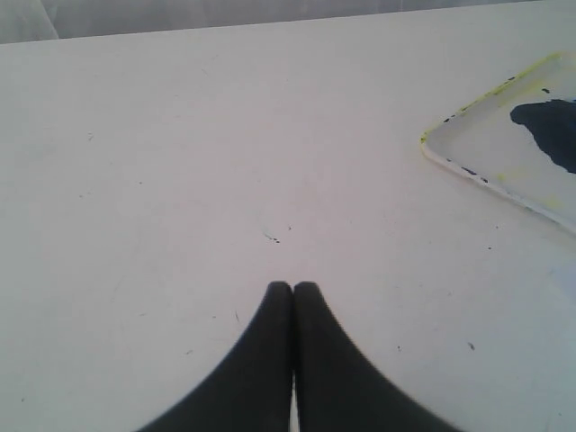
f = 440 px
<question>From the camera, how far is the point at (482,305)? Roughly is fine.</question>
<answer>11 in or so.</answer>
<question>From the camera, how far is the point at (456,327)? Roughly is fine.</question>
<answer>10 in or so.</answer>
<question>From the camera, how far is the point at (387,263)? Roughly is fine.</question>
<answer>12 in or so.</answer>
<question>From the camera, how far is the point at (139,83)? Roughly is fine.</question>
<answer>22 in or so.</answer>
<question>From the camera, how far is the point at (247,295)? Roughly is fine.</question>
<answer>11 in or so.</answer>
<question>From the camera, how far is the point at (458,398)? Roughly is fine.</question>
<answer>9 in or so.</answer>
